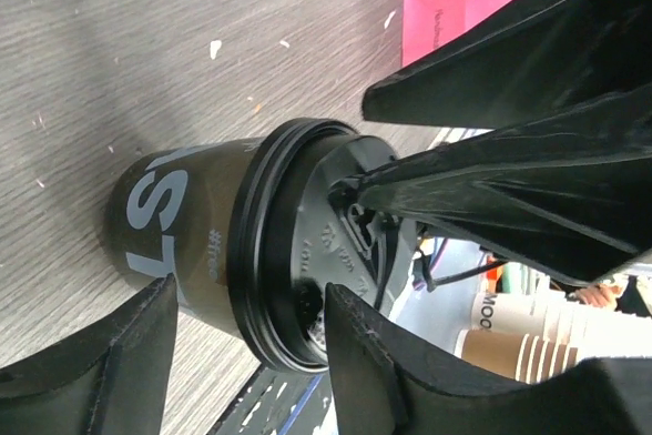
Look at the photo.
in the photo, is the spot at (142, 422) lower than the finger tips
Yes.
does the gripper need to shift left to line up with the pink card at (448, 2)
No.
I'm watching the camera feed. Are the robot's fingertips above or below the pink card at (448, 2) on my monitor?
Below.
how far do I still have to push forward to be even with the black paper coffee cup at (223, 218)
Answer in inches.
0.6in.
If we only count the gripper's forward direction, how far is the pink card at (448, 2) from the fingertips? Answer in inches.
13.2in.
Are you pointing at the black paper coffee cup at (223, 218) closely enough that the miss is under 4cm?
Yes.
